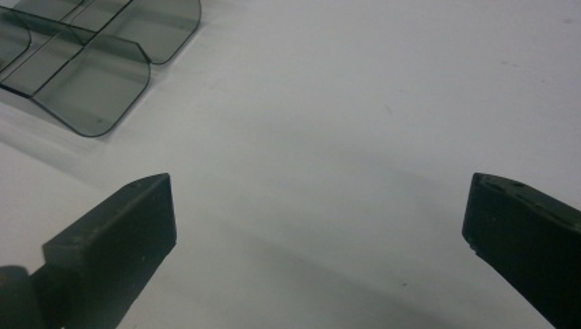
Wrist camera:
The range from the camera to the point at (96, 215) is 6.4 centimetres.
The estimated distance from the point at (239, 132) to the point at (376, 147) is 7.3 centimetres.
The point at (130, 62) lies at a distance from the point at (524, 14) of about 25.3 centimetres.
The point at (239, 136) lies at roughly 16.3 centimetres from the camera.
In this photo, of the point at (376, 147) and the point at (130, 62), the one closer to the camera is the point at (376, 147).
